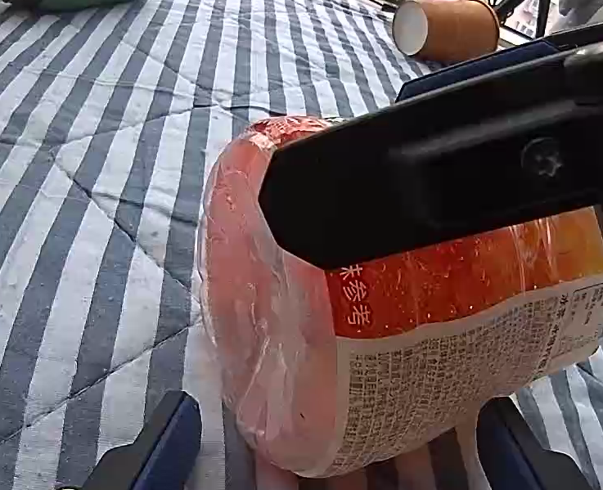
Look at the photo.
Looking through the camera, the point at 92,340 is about 14.1cm away.
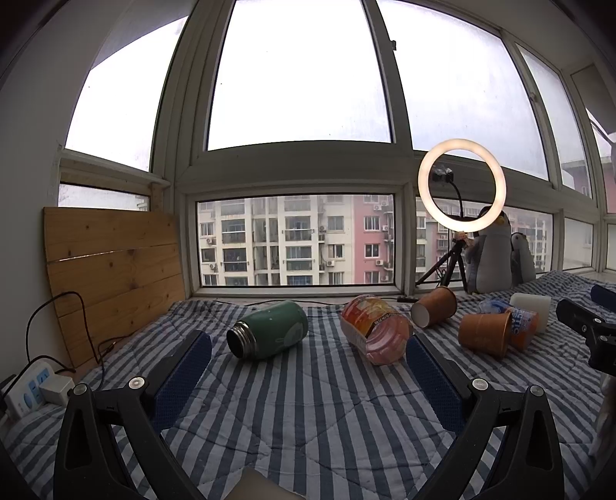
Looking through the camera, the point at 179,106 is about 59.9cm away.
